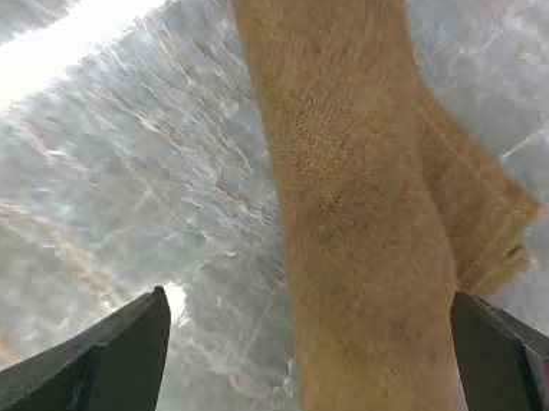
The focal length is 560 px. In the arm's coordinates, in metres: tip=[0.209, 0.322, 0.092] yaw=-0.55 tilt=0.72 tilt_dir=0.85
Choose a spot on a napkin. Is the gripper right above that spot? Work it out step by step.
Napkin: at (355, 240)
Where the gripper would land: (288, 264)
Error right in the picture ≈ 0.022 m
Error up in the picture ≈ 0.010 m
Picture right, in the arm's axes = (cos(yaw), sin(yaw)) = (cos(-0.55), sin(-0.55)) = (0.853, -0.523)
Picture up, in the arm's axes = (-sin(yaw), cos(yaw)) = (0.523, 0.853)
Move = error right · picture right + error up · picture up = 0.022 · (0.853, -0.523) + 0.010 · (0.523, 0.853) = (0.024, -0.003) m
New position = tip + move = (0.209, 0.322) + (0.024, -0.003) = (0.233, 0.319) m
Length of the move = √(0.024² + (-0.003)²) = 0.024 m
Lined up (within 0.02 m)? 0.024 ≥ 0.02, so no
